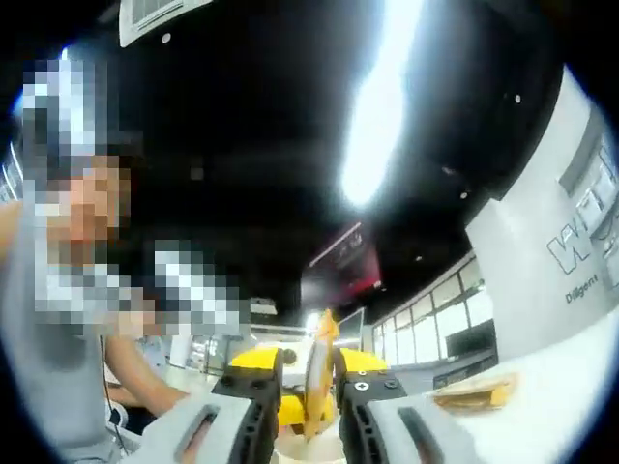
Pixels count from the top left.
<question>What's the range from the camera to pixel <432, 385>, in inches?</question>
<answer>58 in</answer>
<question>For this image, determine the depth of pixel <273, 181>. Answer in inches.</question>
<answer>85 in</answer>
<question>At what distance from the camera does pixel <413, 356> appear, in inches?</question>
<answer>154 in</answer>
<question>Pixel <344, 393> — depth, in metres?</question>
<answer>0.06 m</answer>
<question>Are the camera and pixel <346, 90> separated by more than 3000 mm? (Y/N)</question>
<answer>N</answer>
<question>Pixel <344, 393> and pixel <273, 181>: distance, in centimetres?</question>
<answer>230 cm</answer>
